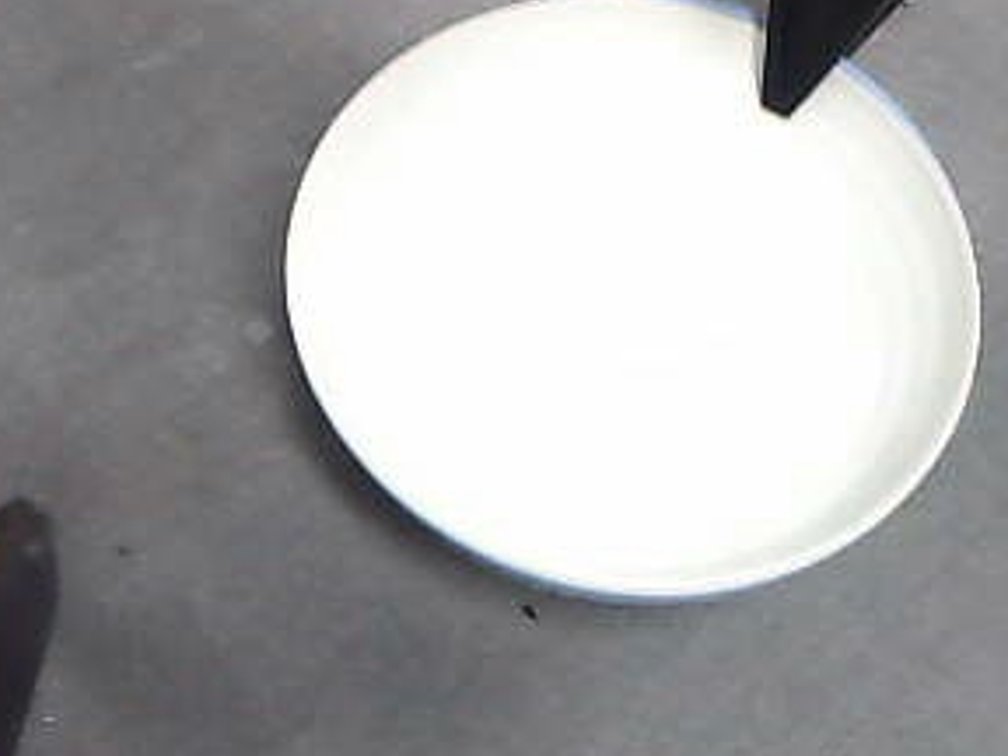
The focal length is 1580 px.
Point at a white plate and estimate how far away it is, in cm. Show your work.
Pixel: (642, 330)
Endpoints: (328, 137), (934, 450)
Size in the image = sqrt((934 - 328)^2 + (450 - 137)^2) = 682 px
Actual size: about 21.7 cm
Depth = focal length * actual size / size in the image = 1580 * 21.7 / 682 = 50.3 cm
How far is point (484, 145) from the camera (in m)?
0.533
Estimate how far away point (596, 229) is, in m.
0.525
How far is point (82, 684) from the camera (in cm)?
45.1
